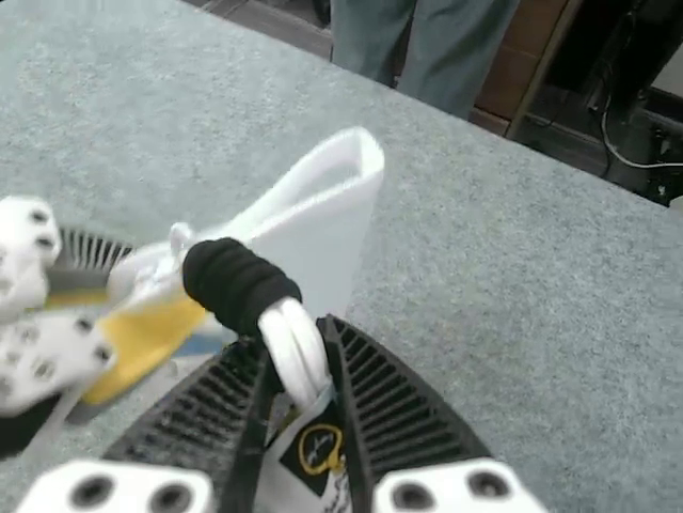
Of the pouch at (x=321, y=208) and pixel (x=391, y=22), the more remote from the camera is pixel (x=391, y=22).
The estimated distance from the pouch at (x=321, y=208) to pixel (x=391, y=22) is 799 mm.
The camera sees the black wrap at (x=240, y=282) at a depth of 121 mm.
distance from the black wrap at (x=240, y=282) to pixel (x=250, y=346) is roughly 16 mm
Pixel (x=250, y=346) is at a depth of 115 mm.
Pixel (x=625, y=30) has a depth from the camera of 1311 mm.
